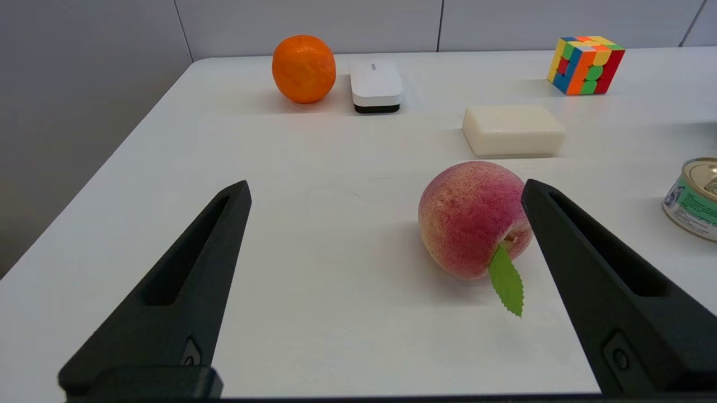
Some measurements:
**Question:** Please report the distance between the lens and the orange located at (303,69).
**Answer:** approximately 40.7 cm

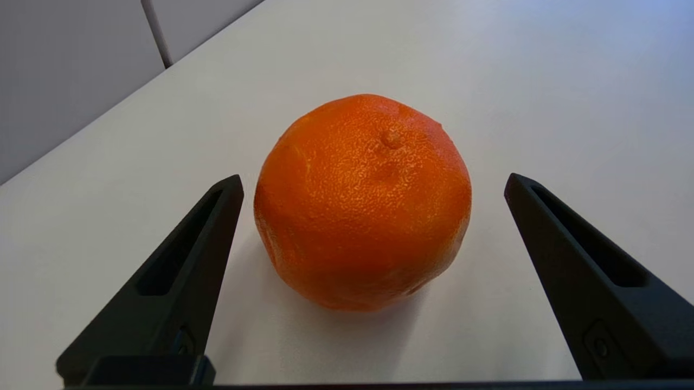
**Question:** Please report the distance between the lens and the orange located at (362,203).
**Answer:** approximately 9.4 cm

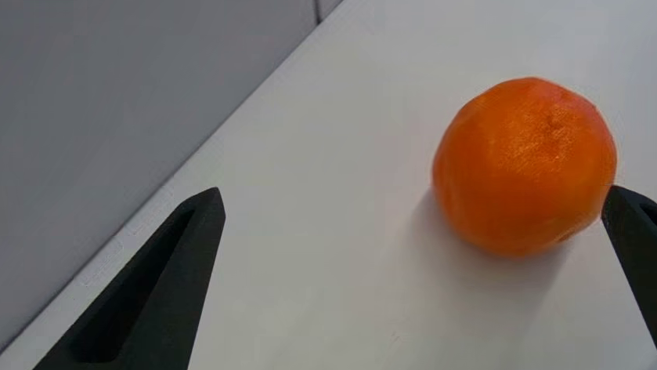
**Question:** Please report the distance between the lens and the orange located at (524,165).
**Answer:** approximately 18.5 cm

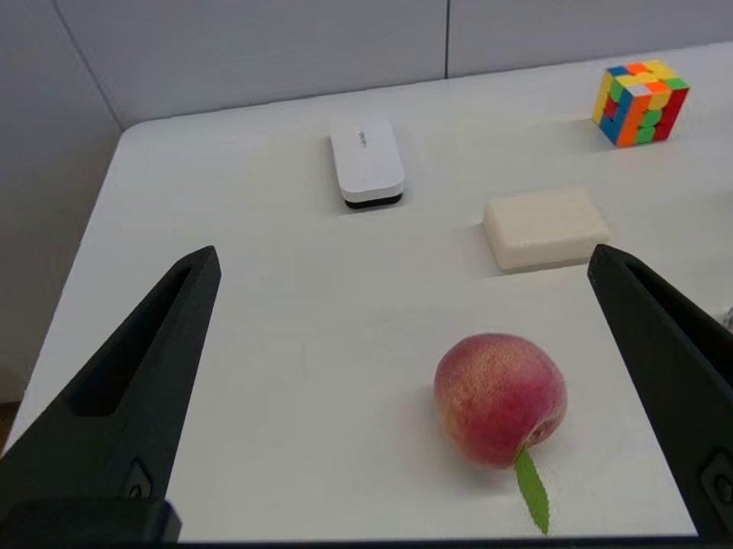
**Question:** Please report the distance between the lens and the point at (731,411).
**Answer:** approximately 7.2 cm

